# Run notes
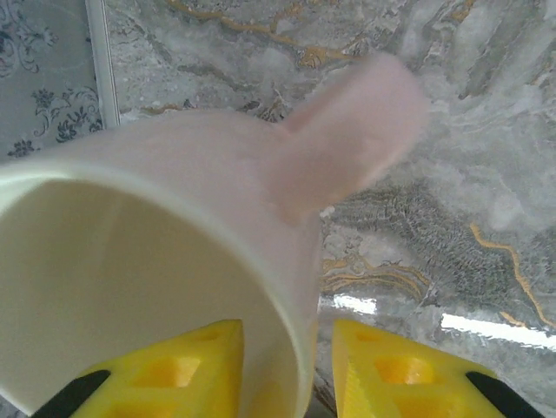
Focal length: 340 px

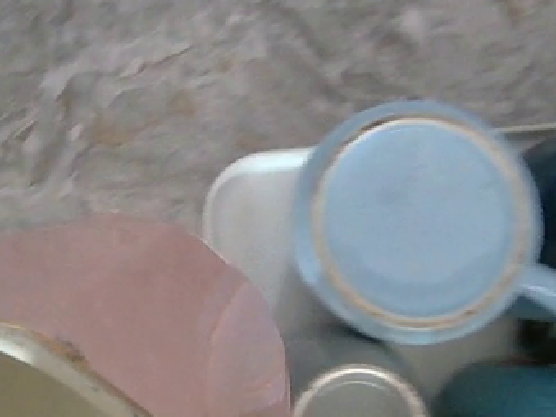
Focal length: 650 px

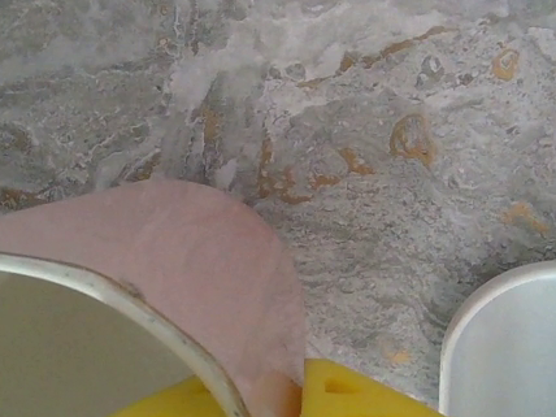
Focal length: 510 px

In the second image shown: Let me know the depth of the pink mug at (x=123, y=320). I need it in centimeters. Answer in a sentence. Its depth is about 7 centimetres.
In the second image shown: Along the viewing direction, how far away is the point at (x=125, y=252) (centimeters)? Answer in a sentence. Its depth is about 10 centimetres.
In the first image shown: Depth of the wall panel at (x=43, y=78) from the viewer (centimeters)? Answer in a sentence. I'd say 18 centimetres.
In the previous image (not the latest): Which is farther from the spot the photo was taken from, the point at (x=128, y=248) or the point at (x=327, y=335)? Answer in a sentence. The point at (x=327, y=335) lies farther out.
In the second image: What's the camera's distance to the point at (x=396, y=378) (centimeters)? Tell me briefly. Approximately 24 centimetres.
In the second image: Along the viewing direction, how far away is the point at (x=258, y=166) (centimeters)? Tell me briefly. Close to 35 centimetres.
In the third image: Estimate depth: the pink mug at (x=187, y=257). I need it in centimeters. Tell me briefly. Looks like 8 centimetres.
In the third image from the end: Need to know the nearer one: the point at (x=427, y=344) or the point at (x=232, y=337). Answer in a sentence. That's the point at (x=232, y=337).
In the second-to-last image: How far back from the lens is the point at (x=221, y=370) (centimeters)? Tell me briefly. Approximately 8 centimetres.
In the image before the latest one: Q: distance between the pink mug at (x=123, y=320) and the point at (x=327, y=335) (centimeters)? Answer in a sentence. It's about 21 centimetres.
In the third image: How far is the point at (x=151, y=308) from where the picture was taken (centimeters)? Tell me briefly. 6 centimetres from the camera.
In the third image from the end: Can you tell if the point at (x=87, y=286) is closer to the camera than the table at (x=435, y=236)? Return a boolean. true
